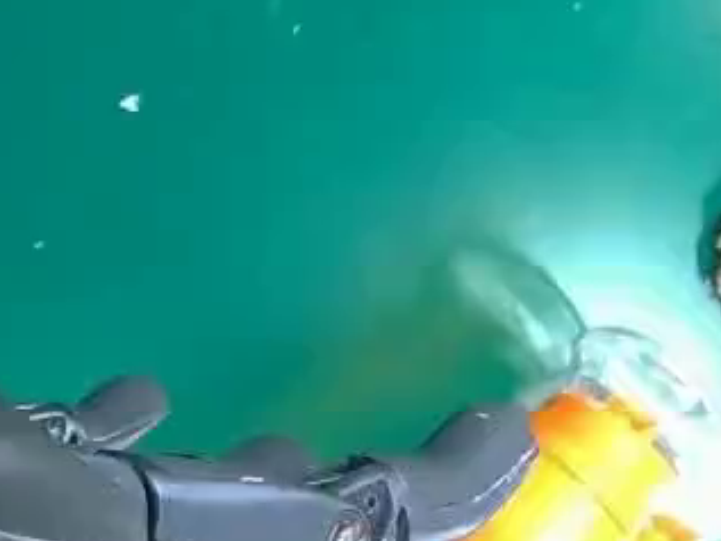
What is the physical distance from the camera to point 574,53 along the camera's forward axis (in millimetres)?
298

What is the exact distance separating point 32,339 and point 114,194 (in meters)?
0.04

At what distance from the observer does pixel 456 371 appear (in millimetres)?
340

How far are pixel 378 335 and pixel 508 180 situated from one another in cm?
6.2

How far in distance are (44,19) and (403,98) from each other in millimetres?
104

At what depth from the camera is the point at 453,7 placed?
0.26 meters

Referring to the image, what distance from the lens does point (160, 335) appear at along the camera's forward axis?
0.25 m

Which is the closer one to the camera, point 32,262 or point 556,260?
point 32,262

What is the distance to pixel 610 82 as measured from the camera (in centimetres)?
31.6

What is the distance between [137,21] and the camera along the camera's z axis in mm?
207

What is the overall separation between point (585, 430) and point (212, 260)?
15.8 cm

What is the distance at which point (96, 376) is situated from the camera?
0.812 ft

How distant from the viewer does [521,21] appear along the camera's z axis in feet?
0.91

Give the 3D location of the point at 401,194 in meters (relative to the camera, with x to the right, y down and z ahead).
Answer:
(0.011, -0.022, 0.282)

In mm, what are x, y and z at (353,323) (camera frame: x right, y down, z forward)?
(-3, 16, 297)

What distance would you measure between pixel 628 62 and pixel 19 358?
206 mm

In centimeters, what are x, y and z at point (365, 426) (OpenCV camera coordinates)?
(0.1, 5.0, 32.5)

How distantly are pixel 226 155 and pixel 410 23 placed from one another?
0.198 feet

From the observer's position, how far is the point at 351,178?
0.878 ft
